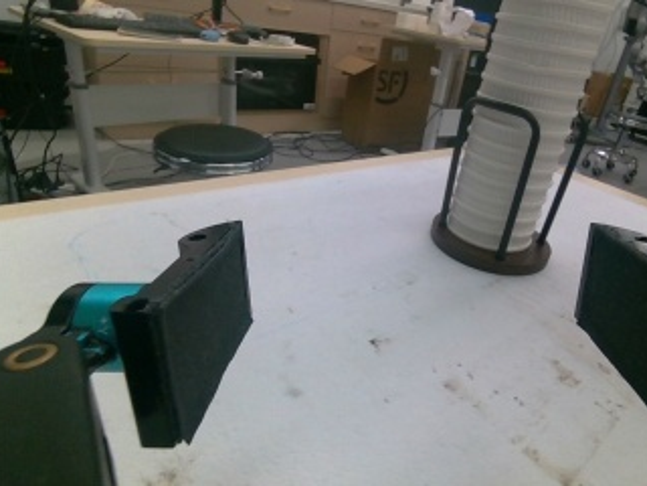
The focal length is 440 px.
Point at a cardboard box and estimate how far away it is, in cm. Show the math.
Position in the image: (391, 84)
Edges: (382, 144), (387, 39)
Size in the image = √((387 − 382)² + (144 − 39)²) = 105 px
Real size ≈ 59.8 cm
Depth = focal length × real size / size in the image = 440 × 59.8 / 105 = 250.6 cm
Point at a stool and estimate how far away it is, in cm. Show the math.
Position in the image: (205, 148)
Edges: (154, 149), (271, 149)
Size in the image = 271 − 154 = 117 px
Real size ≈ 29.7 cm
Depth = focal length × real size / size in the image = 440 × 29.7 / 117 = 111.7 cm
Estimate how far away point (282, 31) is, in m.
2.52
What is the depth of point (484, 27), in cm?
242.5
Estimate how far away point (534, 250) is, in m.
0.39
